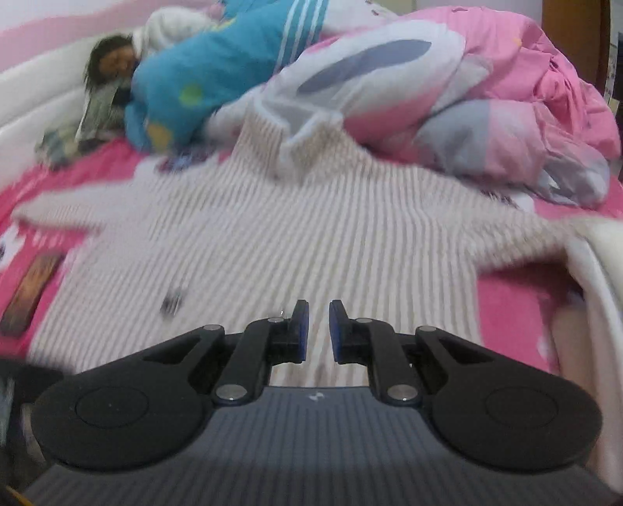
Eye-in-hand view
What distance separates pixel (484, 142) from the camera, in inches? 14.8 in
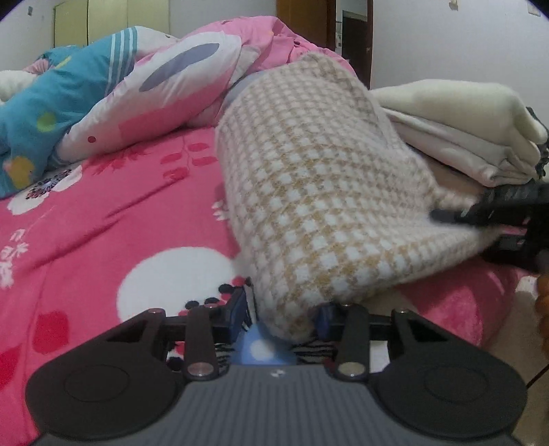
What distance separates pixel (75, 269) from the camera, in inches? 7.7 in
